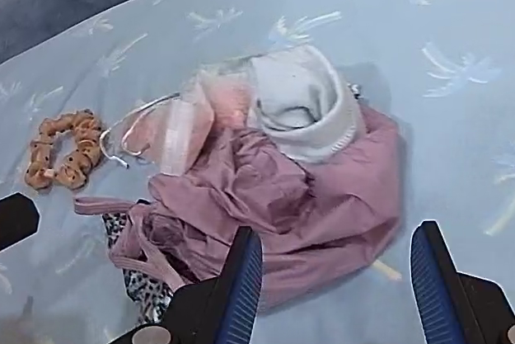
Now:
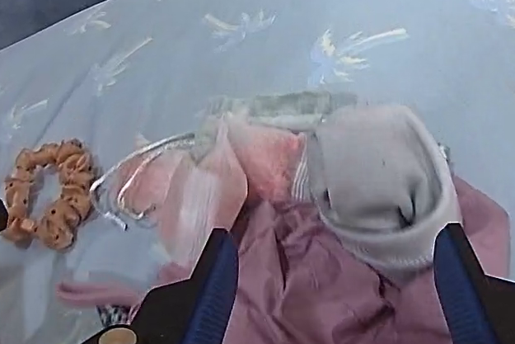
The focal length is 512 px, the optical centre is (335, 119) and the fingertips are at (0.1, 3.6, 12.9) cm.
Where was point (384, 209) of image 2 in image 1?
[295, 108]
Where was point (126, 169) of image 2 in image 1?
[127, 122]
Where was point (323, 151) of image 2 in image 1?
[257, 74]
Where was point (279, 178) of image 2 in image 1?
[238, 113]
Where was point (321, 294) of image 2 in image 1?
[262, 181]
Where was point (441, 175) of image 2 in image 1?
[337, 89]
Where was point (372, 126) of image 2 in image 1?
[287, 57]
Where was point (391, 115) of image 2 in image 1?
[302, 51]
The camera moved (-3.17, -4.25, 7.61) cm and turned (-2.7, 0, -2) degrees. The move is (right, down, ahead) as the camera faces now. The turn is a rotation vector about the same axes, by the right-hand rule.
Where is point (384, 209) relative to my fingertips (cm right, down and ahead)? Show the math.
In image 1: (295, 108)
Lens distortion: small
With the camera's turn undone = (295, 108) rotated by (2.7, 0, 2) degrees = (296, 82)
Shift in y = 82 - 209 = -127 px
Pixels from centre = 82 - 119 = -37 px
Depth = (focal length * move down - pixels from centre * move ahead) / shift = (512 * (-4.25) - (-37) * 7.61) / (-127) = (-2176 - (-281.57)) / (-127) = -1894.43 / (-127) = 14.9 cm
Right of the camera = (x - centre x) * depth / focal length = (384 - 335) * 14.9 / 512 = 1.4 cm
Down from the camera = (y - centre y) * depth / focal length = (209 - 119) * 14.9 / 512 = 2.6 cm
From the fingertips = (right, down, depth) - fingertips = (1.4, 2.6, 14.9) - (0.1, 3.6, 12.9) = (1.3, -1.0, 2.0) cm
Between the fingers? no
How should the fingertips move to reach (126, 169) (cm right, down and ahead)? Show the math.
In image 1: (127, 122)
Lens distortion: noticeable, but triangulation still works here
With the camera's turn undone = (127, 122) rotated by (2.7, 0, 2) degrees = (127, 91)
Shift in y = 91 - 169 = -78 px
Pixels from centre = 91 - 119 = -28 px
Depth = (focal length * move down - pixels from centre * move ahead) / shift = (512 * (-4.25) - (-28) * 7.61) / (-78) = (-2176 - (-213.08)) / (-78) = -1962.92 / (-78) = 25.2 cm
Right of the camera ≈ -11.0 cm
Down from the camera ≈ 2.6 cm
From the fingertips = (right, down, depth) - fingertips = (-11.0, 2.6, 25.2) - (0.1, 3.6, 12.9) = (-11.1, -1.0, 12.3) cm
Between the fingers? no
